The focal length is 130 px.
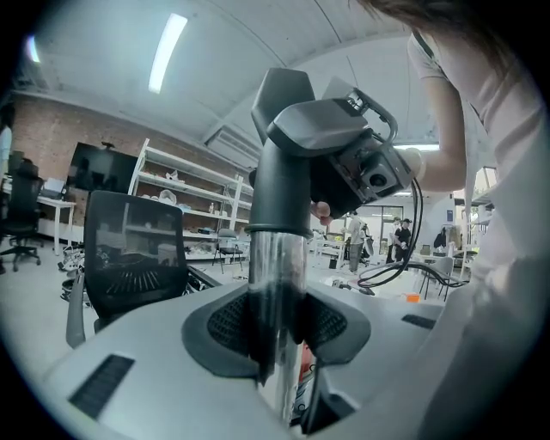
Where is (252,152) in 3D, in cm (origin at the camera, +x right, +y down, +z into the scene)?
(-57.9, -170.4, 317.4)

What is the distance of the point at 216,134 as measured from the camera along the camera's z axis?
2519 millimetres

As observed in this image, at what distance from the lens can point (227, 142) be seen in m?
2.64

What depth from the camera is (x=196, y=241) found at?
2842 millimetres

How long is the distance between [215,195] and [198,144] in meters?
1.45

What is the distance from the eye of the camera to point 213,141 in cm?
261.1

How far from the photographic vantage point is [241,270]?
2.59m

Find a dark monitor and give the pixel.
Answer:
[101,168]

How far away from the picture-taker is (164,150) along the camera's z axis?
2208mm

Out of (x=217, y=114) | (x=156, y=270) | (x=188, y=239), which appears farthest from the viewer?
(x=188, y=239)

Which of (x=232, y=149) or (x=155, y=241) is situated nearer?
(x=155, y=241)

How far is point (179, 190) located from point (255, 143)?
6.837ft

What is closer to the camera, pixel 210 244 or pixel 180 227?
pixel 180 227

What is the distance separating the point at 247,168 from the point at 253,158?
700 mm

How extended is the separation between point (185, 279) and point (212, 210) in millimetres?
2277

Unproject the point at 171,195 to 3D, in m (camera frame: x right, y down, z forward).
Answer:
(-1.903, -0.413, 2.035)

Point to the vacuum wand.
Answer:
(278, 266)

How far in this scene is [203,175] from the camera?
109.51 inches

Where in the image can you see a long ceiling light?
(168, 47)

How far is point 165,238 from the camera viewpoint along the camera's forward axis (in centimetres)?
57.5

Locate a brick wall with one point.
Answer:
(51, 141)
